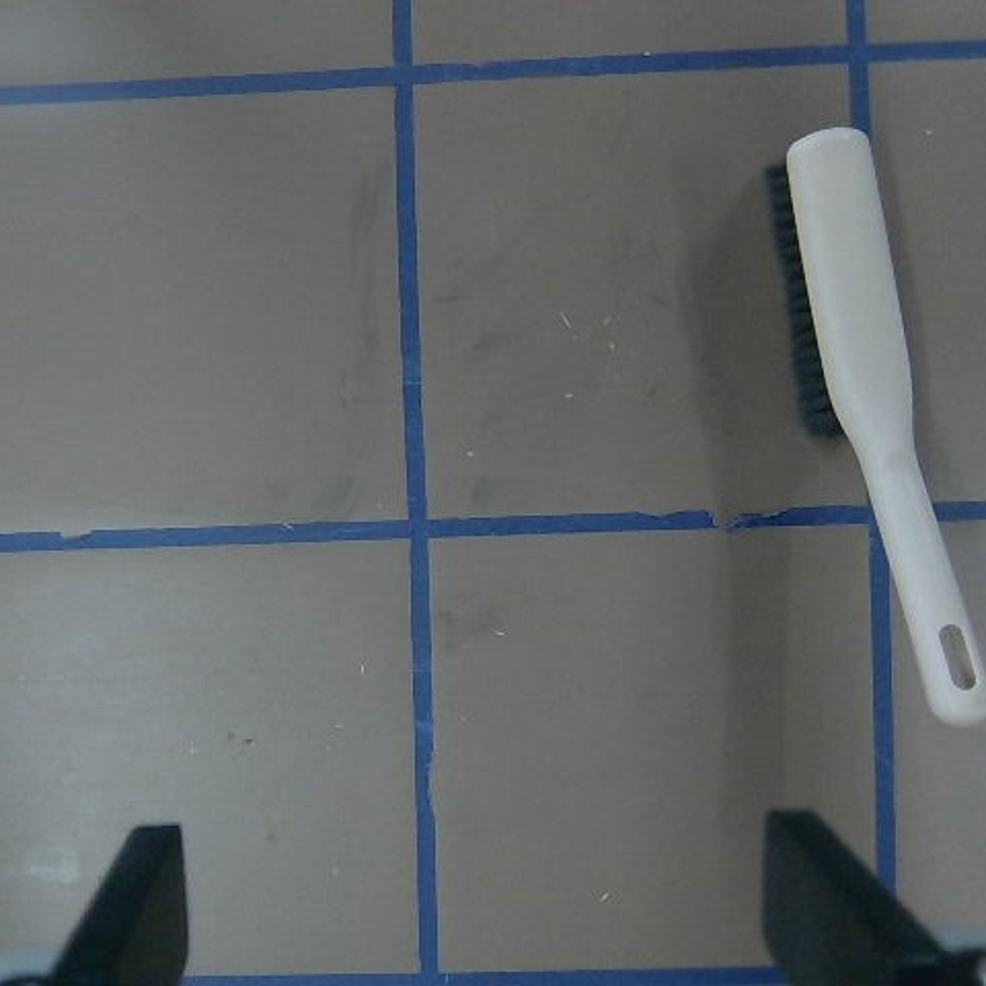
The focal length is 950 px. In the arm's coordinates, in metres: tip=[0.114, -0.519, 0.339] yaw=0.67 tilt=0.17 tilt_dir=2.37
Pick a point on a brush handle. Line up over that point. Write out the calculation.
Brush handle: pixel (956, 687)
Spot straight below the gripper: (443, 649)
Offset right in the picture ≈ 0.216 m
Offset up in the picture ≈ -0.013 m
Picture right, in the arm's axes = (cos(yaw), sin(yaw)) = (cos(0.67), sin(0.67)) = (0.784, 0.621)
Picture up, in the arm's axes = (-sin(yaw), cos(yaw)) = (-0.621, 0.784)
Move = offset right × picture right + offset up × picture up = 0.216 × (0.784, 0.621) + (-0.013) × (-0.621, 0.784) = (0.177, 0.124) m
Goal = tip + move = (0.114, -0.519) + (0.177, 0.124) = (0.291, -0.395) m
Distance to move = √(0.177² + 0.124²) = 0.216 m
Already lined up (within 0.02 m)? 0.216 ≥ 0.02, so no
